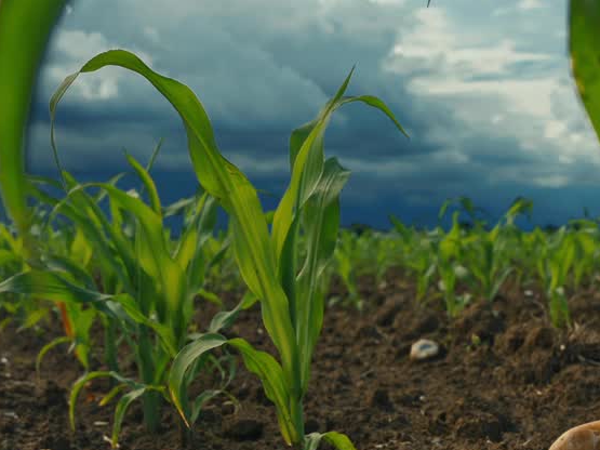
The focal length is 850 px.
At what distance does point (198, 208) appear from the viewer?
2.63 metres

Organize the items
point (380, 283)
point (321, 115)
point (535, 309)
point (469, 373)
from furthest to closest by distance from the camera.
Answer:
1. point (380, 283)
2. point (535, 309)
3. point (469, 373)
4. point (321, 115)

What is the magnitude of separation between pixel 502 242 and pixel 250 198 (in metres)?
2.98

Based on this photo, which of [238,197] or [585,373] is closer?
[238,197]

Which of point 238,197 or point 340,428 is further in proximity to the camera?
point 340,428

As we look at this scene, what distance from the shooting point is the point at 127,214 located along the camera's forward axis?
343 centimetres

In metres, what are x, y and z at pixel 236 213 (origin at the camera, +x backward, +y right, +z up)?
(-1.59, -0.12, 0.02)

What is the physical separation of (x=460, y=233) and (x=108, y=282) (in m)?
2.17

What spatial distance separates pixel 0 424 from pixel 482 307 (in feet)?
6.74

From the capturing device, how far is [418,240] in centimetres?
557

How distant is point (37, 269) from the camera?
6.80 ft

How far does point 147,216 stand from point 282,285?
745 mm

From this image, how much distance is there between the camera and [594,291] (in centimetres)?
422

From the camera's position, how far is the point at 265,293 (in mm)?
1599

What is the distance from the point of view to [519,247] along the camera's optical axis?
480 cm

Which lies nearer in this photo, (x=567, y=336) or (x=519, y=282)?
(x=567, y=336)

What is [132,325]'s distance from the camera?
2.51m

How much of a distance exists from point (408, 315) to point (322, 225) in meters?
2.29

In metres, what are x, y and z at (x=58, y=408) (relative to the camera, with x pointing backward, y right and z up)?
(-2.91, -0.80, -0.62)

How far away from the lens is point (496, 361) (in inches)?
122

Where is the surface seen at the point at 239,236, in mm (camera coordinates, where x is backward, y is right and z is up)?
(-1593, -110, -23)

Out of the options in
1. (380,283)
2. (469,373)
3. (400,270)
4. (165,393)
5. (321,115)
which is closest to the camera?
(321,115)

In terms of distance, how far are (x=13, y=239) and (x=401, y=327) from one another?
5.48 ft
